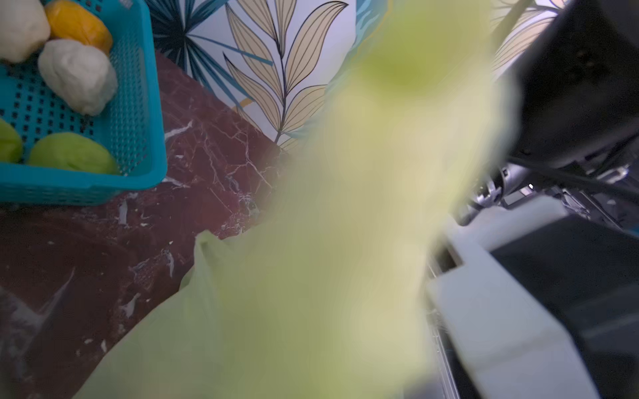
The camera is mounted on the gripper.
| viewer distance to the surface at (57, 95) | 0.295m |
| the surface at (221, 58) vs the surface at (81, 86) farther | the surface at (221, 58) |
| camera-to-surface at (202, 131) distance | 0.470m |
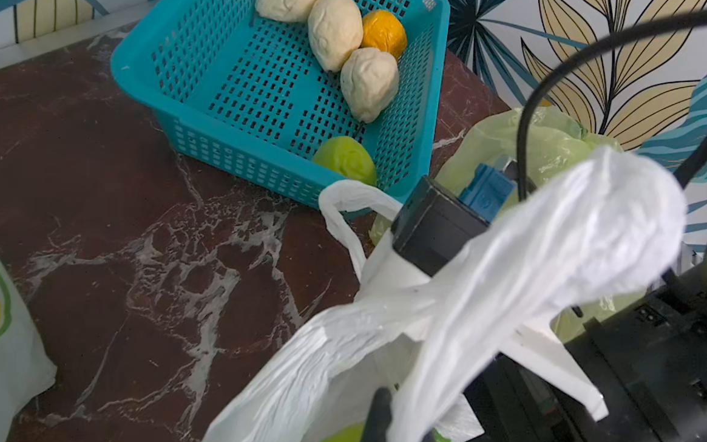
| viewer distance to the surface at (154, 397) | 0.329m |
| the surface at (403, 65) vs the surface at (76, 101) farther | the surface at (403, 65) |
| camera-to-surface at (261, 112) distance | 0.461m |
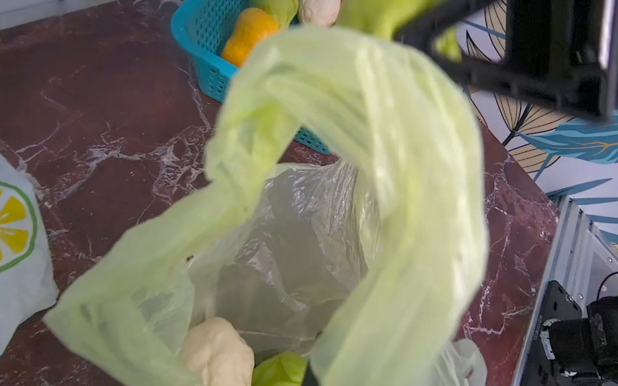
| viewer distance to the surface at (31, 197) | 0.285m |
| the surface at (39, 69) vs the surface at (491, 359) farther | the surface at (491, 359) |
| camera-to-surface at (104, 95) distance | 0.395m |
